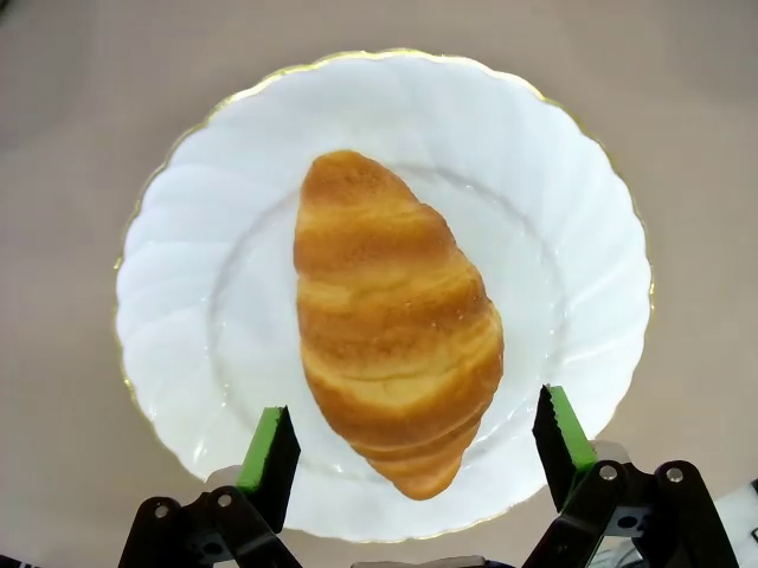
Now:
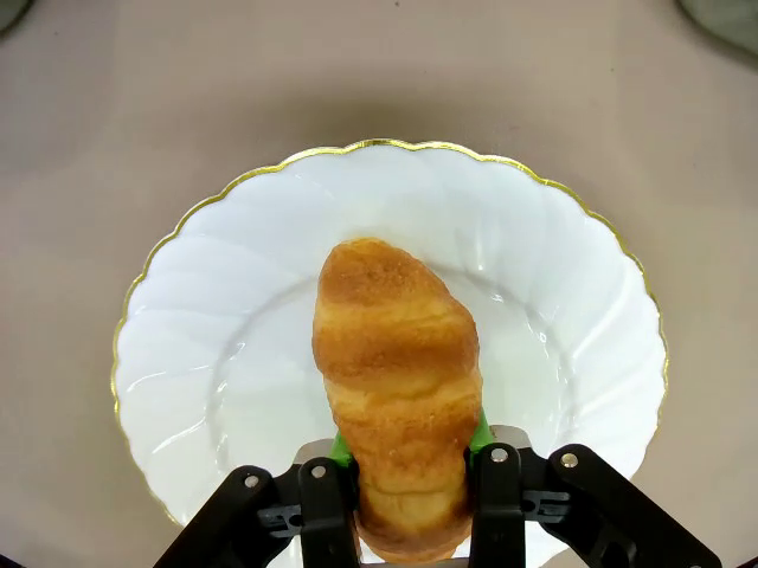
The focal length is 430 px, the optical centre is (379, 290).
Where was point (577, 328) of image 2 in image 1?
[553, 214]
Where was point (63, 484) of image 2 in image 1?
[74, 465]
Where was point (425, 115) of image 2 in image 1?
[384, 36]
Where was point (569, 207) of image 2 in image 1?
[525, 98]
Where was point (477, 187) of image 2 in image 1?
[438, 87]
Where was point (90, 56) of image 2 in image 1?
[73, 29]
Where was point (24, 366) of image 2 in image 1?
[26, 342]
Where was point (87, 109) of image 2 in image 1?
[73, 76]
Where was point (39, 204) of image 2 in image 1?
[32, 173]
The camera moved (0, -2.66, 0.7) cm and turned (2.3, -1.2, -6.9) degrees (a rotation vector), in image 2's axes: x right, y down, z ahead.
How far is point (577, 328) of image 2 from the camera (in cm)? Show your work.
Same point in image 1: (553, 214)
Lens distortion: too large to triangulate
Estimated depth: about 13.7 cm
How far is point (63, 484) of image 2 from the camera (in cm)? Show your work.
Same point in image 1: (74, 465)
Lens distortion: too large to triangulate
Estimated depth: about 19.0 cm
